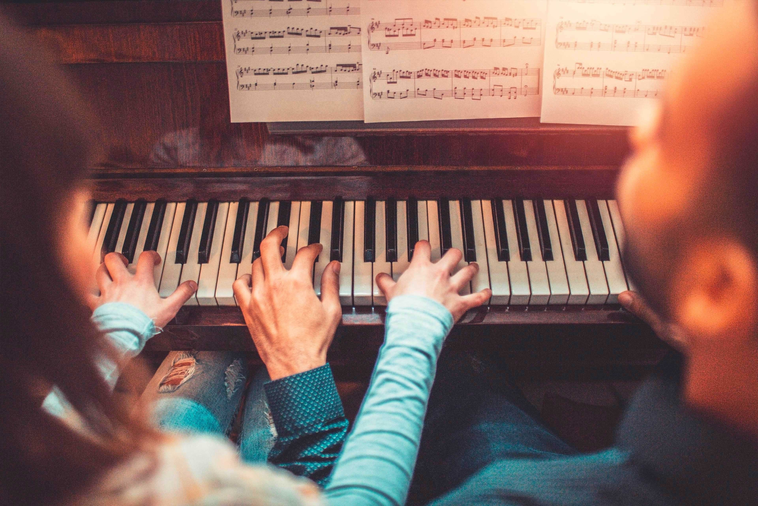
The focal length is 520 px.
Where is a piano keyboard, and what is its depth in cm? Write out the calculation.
Position in the image: (376, 244)
Edge pixels: (88, 237), (618, 252)
Apparent size = √((618 − 88)² + (252 − 237)²) = 530 px
Real size ≈ 64.7 cm
Distance from the camera = focal length × real size / apparent size = 520 × 64.7 / 530 = 63.5 cm
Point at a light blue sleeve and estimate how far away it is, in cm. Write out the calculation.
Position in the image: (121, 341)
Edge pixels: (54, 414), (141, 311)
Apparent size = √((141 − 54)² + (414 − 311)²) = 135 px
Real size ≈ 14.0 cm
Distance from the camera = focal length × real size / apparent size = 520 × 14.0 / 135 = 53.9 cm
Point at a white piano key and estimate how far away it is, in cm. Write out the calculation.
Position in the image: (612, 259)
Edge pixels: (604, 200), (618, 303)
Apparent size = √((618 − 604)² + (303 − 200)²) = 104 px
Real size ≈ 12.1 cm
Distance from the camera = focal length × real size / apparent size = 520 × 12.1 / 104 = 60.5 cm
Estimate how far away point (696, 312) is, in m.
0.38
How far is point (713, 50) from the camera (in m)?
0.34
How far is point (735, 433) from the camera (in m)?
0.38
